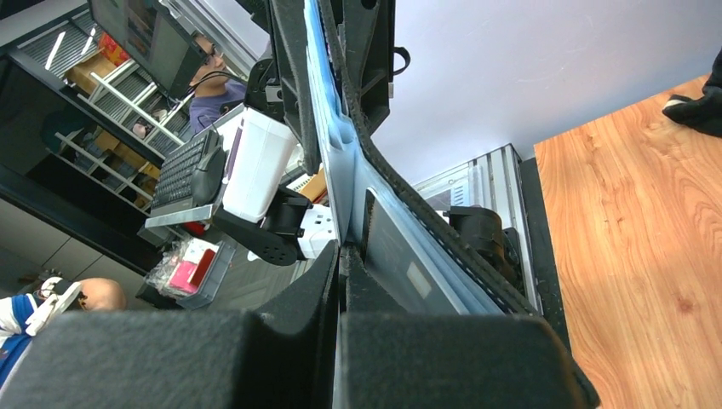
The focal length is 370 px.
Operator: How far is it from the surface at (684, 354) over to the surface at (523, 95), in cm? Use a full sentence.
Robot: distance from the surface at (684, 354) to the surface at (523, 95) is roughly 43.8 centimetres
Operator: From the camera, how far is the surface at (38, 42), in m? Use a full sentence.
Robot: The distance between the lens and the surface at (38, 42) is 3.688 metres.
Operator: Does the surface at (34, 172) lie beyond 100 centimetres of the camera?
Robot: yep
